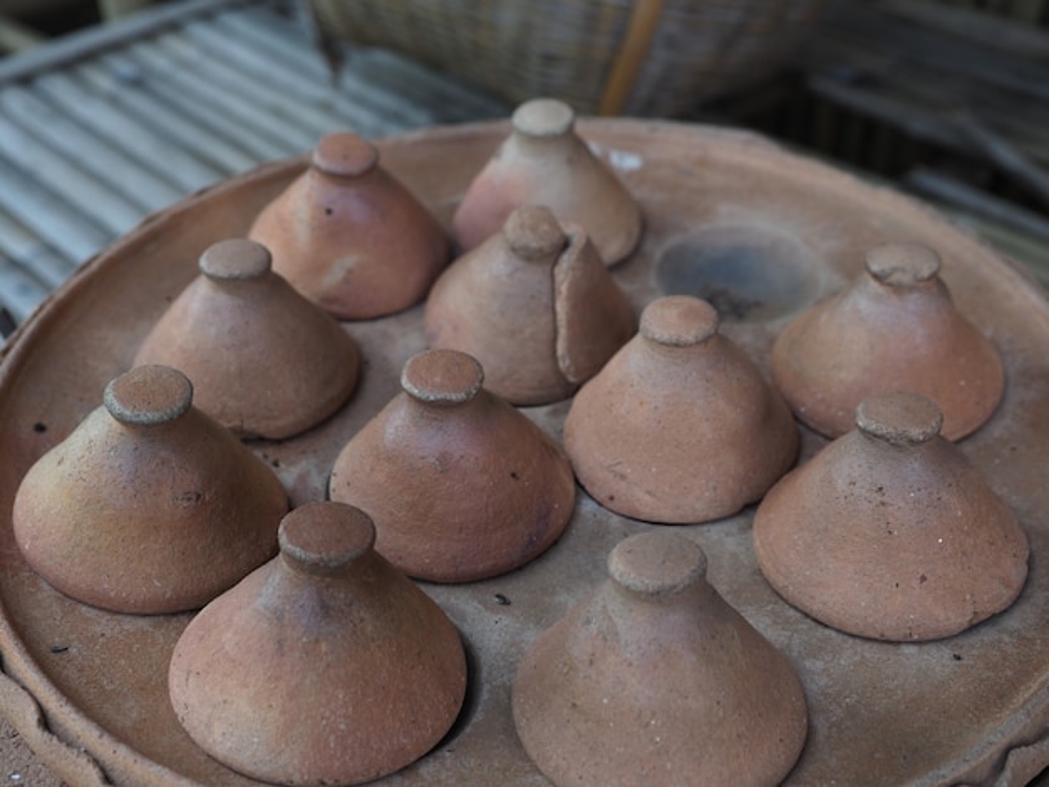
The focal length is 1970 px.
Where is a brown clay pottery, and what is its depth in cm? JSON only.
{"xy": [892, 531], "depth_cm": 62.1}
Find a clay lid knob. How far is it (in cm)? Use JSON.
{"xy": [657, 565], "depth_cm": 57.8}
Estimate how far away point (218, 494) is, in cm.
63.9
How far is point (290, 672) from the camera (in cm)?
58.4
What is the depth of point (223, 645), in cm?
59.4
